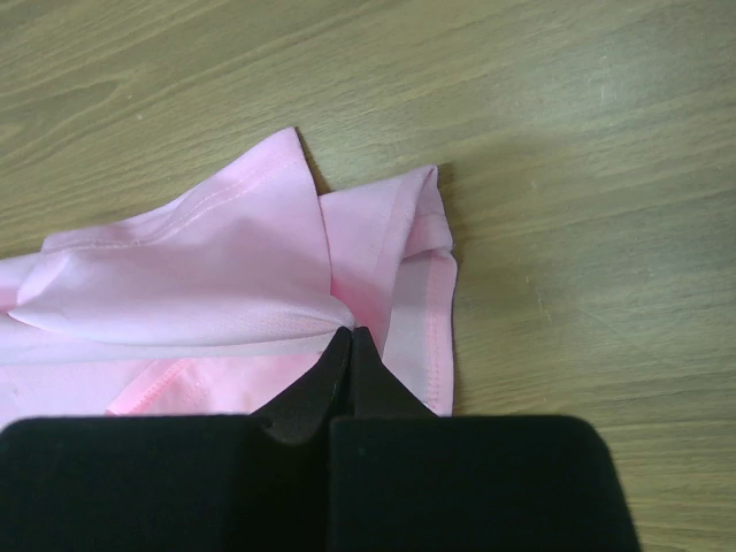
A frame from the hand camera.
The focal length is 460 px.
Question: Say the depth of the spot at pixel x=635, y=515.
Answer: 21.0 cm

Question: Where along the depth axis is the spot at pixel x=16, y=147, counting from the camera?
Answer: 26.1 cm

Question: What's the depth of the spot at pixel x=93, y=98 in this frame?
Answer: 23.7 cm

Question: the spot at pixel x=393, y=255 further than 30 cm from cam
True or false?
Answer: false

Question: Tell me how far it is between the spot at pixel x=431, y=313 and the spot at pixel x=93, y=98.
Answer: 20.8 cm

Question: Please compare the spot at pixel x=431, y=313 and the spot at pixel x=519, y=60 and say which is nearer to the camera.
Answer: the spot at pixel x=519, y=60

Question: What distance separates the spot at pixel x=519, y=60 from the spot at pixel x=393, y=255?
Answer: 9.1 cm

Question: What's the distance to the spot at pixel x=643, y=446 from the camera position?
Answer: 20.1 cm

